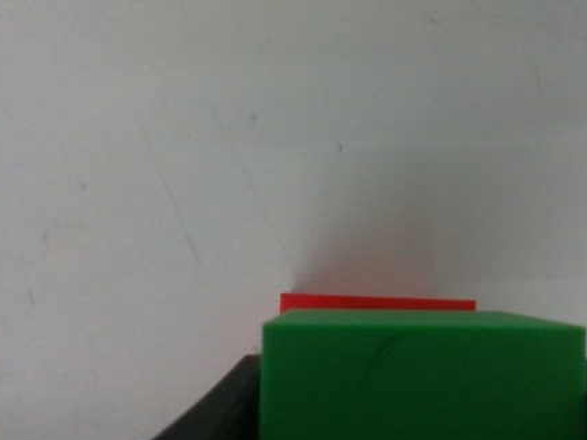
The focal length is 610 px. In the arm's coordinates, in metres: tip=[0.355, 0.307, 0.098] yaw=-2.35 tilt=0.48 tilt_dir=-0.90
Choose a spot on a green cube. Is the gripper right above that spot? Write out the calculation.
Green cube: at (419, 399)
Spot straight below the gripper: (407, 406)
Offset right in the image ≈ 0.000 m
Offset up in the image ≈ 0.004 m
Image right, in the arm's axes = (cos(yaw), sin(yaw)) = (cos(-2.35), sin(-2.35)) = (-0.703, -0.711)
Image up, in the arm's axes = (-sin(yaw), cos(yaw)) = (0.711, -0.703)
Move = offset right × image right + offset up × image up = 0.000 × (-0.703, -0.711) + 0.004 × (0.711, -0.703) = (0.003, -0.003) m
Goal = tip + move = (0.355, 0.307) + (0.003, -0.003) = (0.358, 0.304) m
Length of the move = √(0.003² + (-0.003)²) = 0.004 m
Lined up (within 0.02 m)? 0.004 < 0.02, so yes
